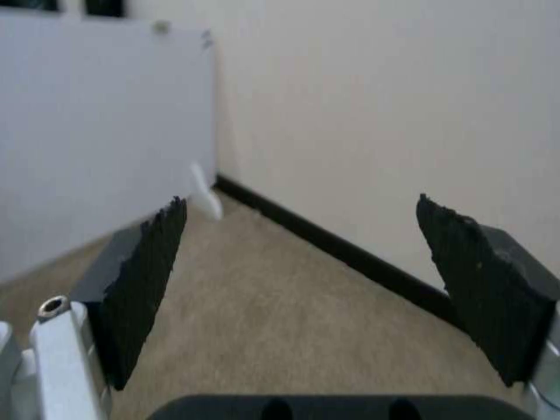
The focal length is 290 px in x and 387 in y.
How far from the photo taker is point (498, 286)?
0.083 metres

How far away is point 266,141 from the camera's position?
85.3cm

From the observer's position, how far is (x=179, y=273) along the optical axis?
70.7 cm

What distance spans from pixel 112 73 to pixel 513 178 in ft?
2.828

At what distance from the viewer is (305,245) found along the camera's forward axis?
0.833m

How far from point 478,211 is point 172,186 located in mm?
795

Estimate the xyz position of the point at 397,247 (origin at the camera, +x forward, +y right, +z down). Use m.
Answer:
(0.684, 0.281, 0.066)

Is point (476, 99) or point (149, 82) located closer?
point (476, 99)

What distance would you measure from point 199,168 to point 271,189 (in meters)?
0.248

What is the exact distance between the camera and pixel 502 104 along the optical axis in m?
0.490

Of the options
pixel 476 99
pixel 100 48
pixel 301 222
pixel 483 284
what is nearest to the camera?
pixel 483 284

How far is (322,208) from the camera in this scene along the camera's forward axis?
790mm

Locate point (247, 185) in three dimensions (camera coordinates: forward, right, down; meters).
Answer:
(0.958, -0.111, -0.062)

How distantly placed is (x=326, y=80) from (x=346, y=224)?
0.922 feet

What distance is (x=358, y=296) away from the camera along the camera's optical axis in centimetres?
69.2

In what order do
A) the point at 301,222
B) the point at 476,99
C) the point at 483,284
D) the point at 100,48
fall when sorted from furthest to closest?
the point at 301,222, the point at 100,48, the point at 476,99, the point at 483,284

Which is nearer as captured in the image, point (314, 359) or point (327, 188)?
point (314, 359)

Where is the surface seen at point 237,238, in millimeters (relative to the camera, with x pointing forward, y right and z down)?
(836, -126, 61)

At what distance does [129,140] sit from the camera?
0.746 meters

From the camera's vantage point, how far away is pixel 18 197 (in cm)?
59.2

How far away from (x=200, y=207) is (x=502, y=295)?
36.01 inches

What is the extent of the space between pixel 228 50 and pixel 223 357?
64.9 cm
